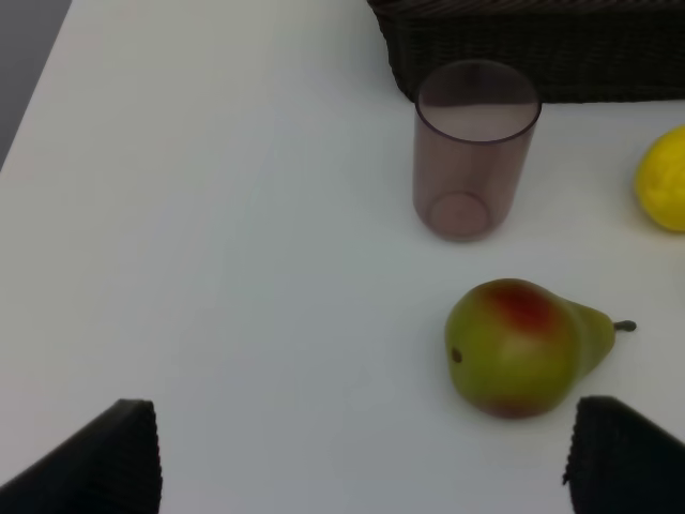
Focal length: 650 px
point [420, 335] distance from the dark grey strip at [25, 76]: 59.7 cm
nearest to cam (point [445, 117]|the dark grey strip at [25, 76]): point [445, 117]
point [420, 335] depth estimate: 34.0 cm
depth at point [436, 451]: 30.7 cm
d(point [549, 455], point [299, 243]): 17.1 cm
